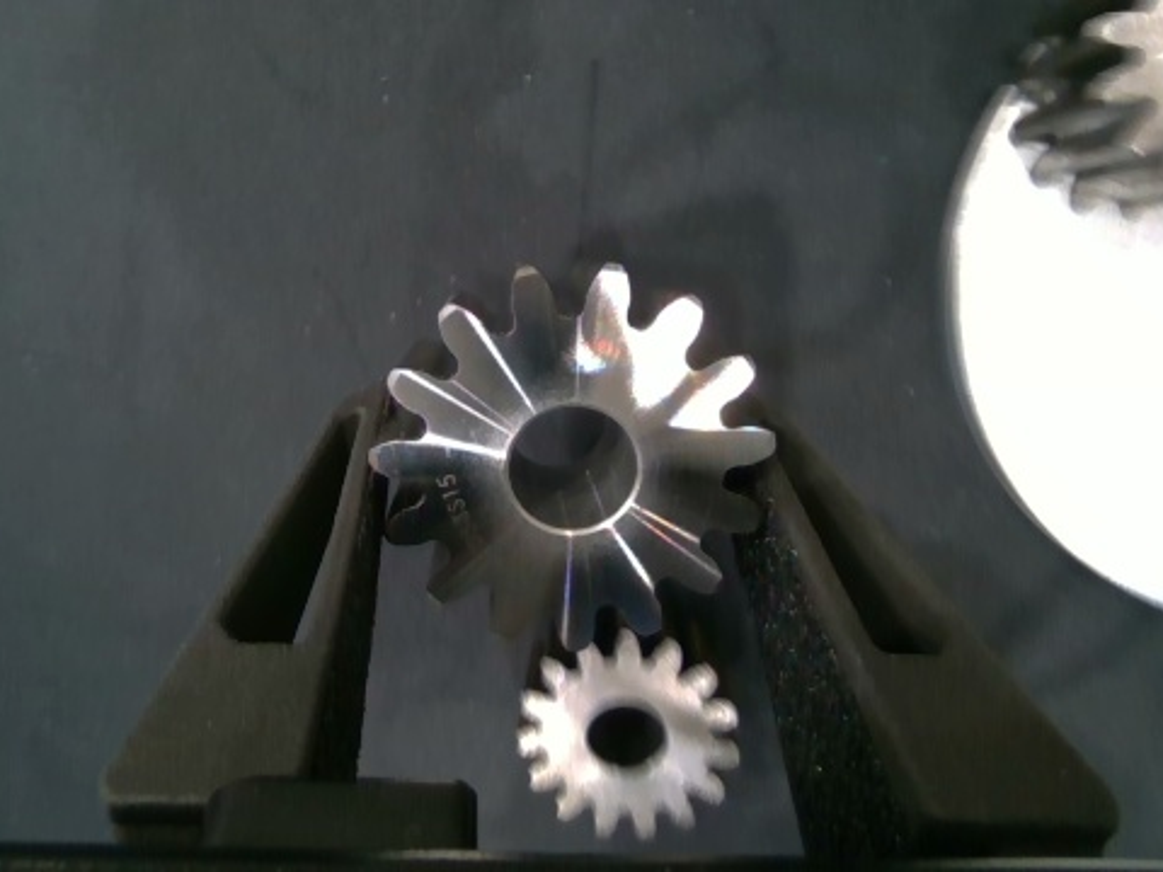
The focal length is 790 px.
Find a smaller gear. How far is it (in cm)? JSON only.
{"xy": [628, 735], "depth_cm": 15.5}
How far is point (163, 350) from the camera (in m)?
0.176
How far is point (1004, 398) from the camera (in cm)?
14.9
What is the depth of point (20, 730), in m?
0.200
